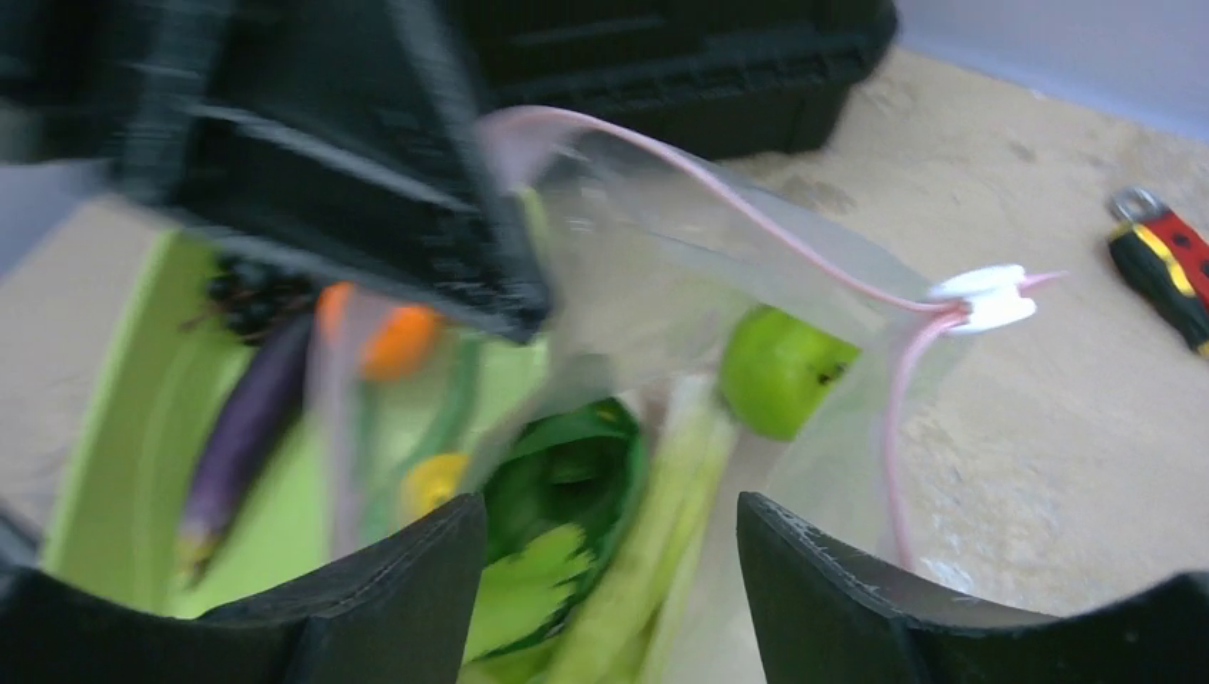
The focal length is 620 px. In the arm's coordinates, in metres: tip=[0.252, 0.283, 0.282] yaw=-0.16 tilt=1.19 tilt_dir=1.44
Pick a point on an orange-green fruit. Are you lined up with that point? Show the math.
Orange-green fruit: at (787, 359)
Spot straight below the gripper: (647, 595)
Offset right in the picture ≈ 0.080 m
Offset up in the picture ≈ 0.103 m
Picture right, in the arm's axes = (cos(yaw), sin(yaw)) = (cos(-0.16), sin(-0.16)) = (0.987, -0.159)
Picture up, in the arm's axes = (-sin(yaw), cos(yaw)) = (0.159, 0.987)
Move = offset right × picture right + offset up × picture up = 0.080 × (0.987, -0.159) + 0.103 × (0.159, 0.987) = (0.095, 0.089) m
Target = tip + move = (0.252, 0.283) + (0.095, 0.089) = (0.347, 0.372) m
Length of the move = √(0.095² + 0.089²) = 0.130 m
Lined up (within 0.02 m)? 0.130 ≥ 0.02, so no
